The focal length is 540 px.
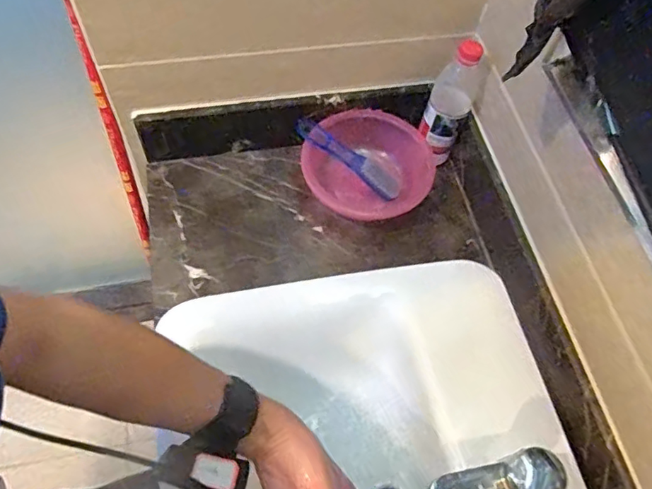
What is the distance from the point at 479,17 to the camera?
2.491ft

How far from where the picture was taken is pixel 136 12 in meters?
0.685

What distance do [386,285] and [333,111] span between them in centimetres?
32.2

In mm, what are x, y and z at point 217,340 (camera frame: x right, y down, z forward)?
(-134, 118, 664)

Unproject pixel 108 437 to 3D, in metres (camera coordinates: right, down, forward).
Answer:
(-0.501, 0.446, 1.244)

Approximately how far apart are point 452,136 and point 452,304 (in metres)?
0.292

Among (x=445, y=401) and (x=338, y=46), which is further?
(x=338, y=46)

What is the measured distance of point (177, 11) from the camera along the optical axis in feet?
2.287

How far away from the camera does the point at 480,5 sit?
0.744 meters

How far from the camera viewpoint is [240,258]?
31.45 inches

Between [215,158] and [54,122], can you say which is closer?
[215,158]

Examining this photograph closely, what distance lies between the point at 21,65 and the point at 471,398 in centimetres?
84.3

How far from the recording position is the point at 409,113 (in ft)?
2.883

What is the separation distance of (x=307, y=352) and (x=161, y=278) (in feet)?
0.811

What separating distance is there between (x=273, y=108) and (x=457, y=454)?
0.549m

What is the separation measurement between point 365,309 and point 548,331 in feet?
0.764

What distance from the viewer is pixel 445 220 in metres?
0.841

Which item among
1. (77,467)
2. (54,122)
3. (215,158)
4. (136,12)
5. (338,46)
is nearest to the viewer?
(136,12)

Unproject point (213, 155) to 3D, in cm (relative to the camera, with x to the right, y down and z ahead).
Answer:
(-18.1, -14.4, 87.4)

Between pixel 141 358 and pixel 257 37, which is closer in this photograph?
pixel 141 358

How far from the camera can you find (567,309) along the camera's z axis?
25.93 inches

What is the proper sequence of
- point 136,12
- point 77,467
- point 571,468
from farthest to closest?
point 77,467
point 136,12
point 571,468

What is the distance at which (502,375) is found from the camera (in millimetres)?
637
